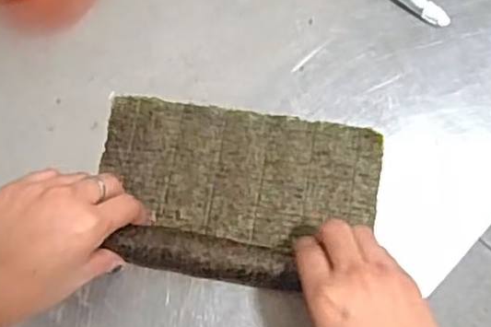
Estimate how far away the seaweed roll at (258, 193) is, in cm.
46.2
